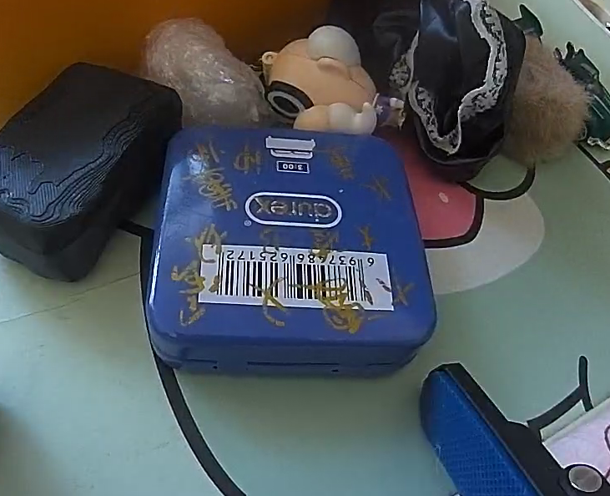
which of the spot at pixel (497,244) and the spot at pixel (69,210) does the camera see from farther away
the spot at pixel (497,244)
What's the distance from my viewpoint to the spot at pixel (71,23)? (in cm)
about 12.5 cm
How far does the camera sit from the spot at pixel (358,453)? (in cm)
about 11.4 cm
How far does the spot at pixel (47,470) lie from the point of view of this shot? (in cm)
about 9.8 cm
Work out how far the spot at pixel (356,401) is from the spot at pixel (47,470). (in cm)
about 7.4 cm
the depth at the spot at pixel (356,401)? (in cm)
about 12.1 cm
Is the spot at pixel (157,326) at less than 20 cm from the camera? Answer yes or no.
yes
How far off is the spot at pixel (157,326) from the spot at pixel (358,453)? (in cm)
about 5.5 cm
